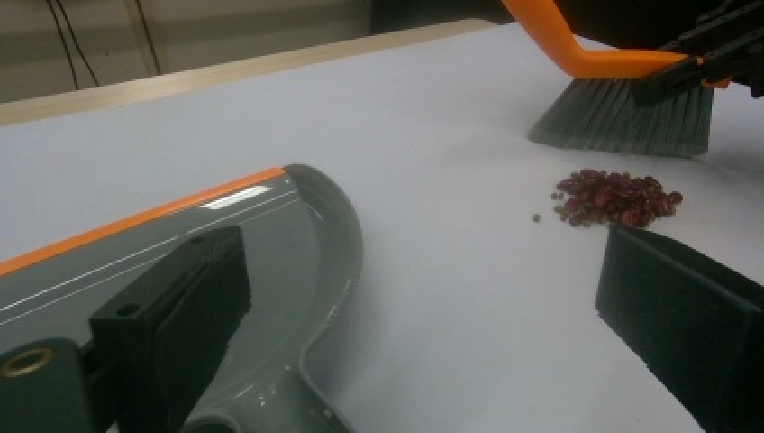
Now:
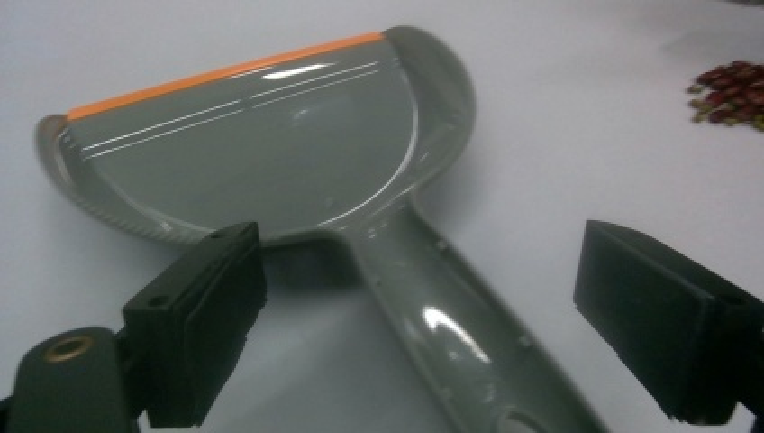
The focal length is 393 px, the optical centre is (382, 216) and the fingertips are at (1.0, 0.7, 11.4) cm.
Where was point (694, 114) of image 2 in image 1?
[558, 218]
